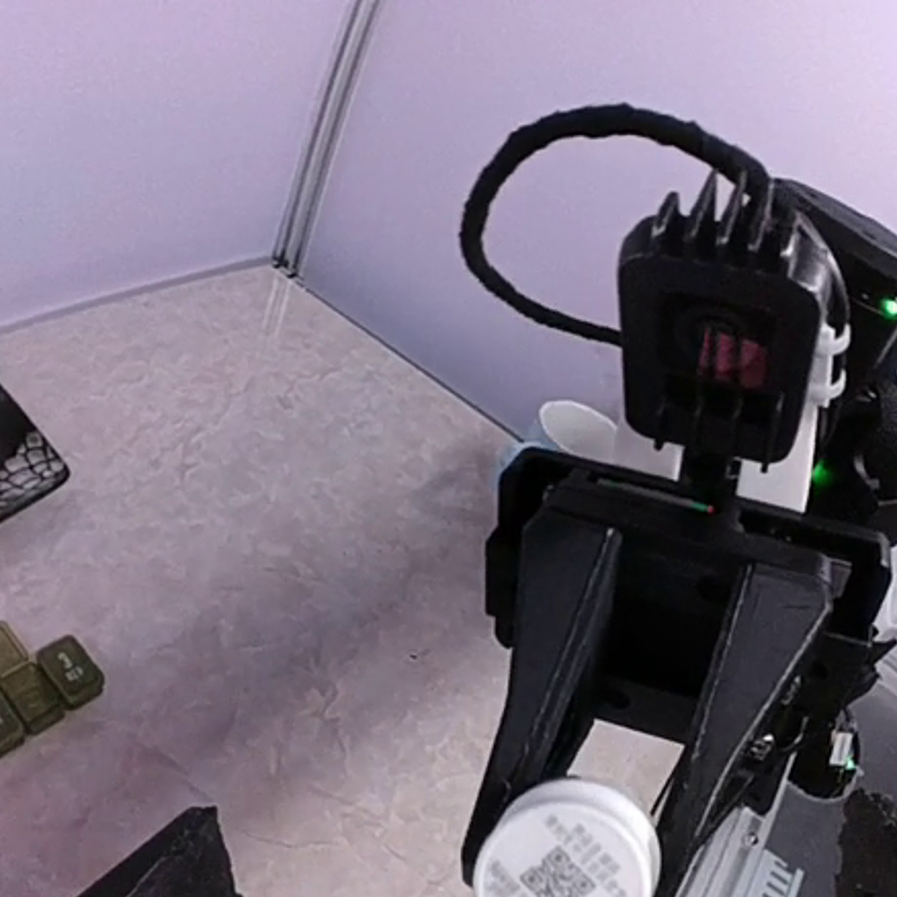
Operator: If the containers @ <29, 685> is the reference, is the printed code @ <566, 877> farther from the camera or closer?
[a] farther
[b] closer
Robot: b
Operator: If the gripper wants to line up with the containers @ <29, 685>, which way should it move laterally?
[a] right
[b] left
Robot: b
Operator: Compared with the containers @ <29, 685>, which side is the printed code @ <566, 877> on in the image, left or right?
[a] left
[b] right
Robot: b
